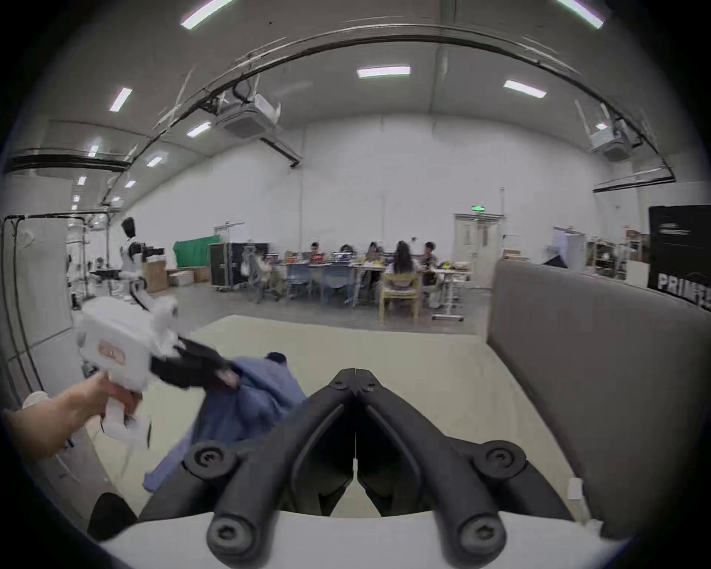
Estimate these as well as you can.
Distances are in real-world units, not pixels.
The vector from pixel (299, 130) to pixel (407, 125) has a length of three hundred sixty-six centimetres.
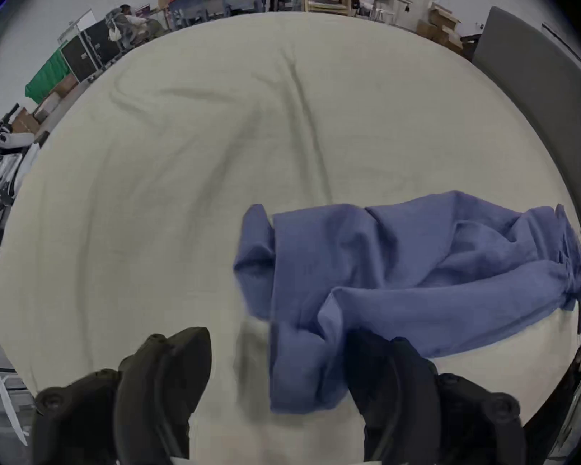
The vector from pixel (115, 239) to pixel (320, 64) has a length of forty-one centimetres.
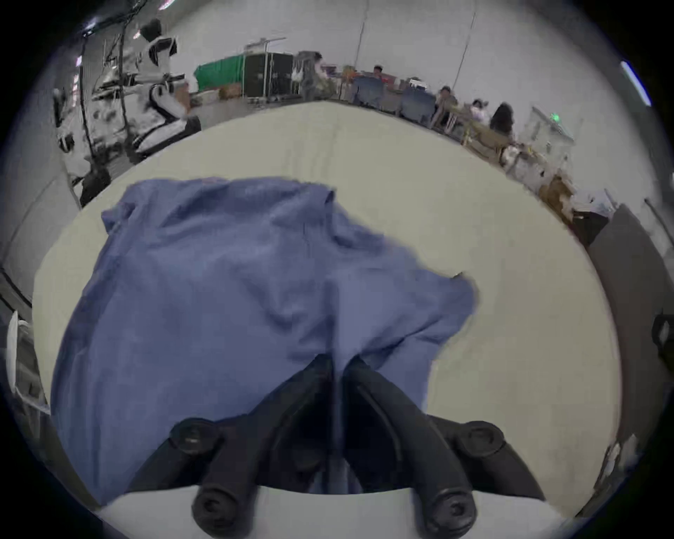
The vector from pixel (468, 265) to pixel (194, 243) has a length of thirty-two centimetres.
